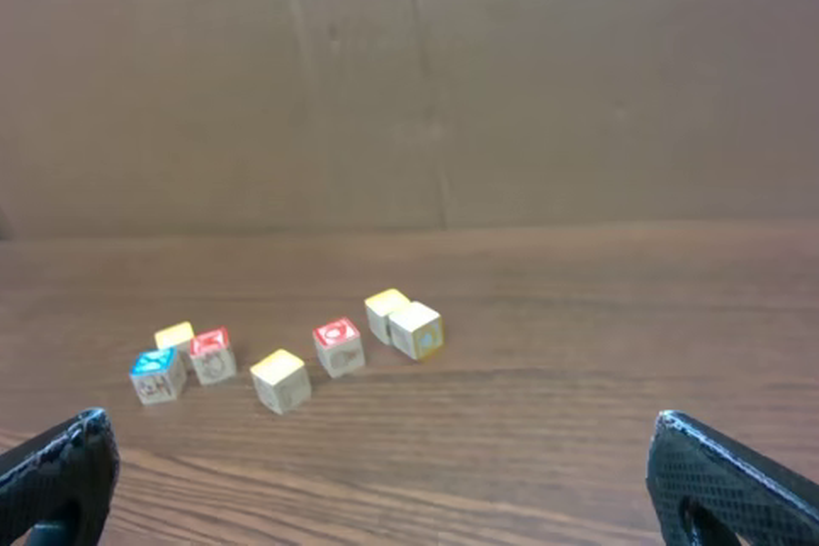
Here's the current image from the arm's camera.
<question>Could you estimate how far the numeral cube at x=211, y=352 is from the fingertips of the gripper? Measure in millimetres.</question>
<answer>374 mm</answer>
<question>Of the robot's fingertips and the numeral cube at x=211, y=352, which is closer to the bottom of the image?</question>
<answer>The robot's fingertips</answer>
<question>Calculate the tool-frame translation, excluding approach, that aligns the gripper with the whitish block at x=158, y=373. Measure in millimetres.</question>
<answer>Left: 173 mm / down: 202 mm</answer>
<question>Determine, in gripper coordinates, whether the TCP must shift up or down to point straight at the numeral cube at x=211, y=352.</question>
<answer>Down</answer>
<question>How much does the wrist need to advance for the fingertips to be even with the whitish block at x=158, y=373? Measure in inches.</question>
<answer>10.7 in</answer>
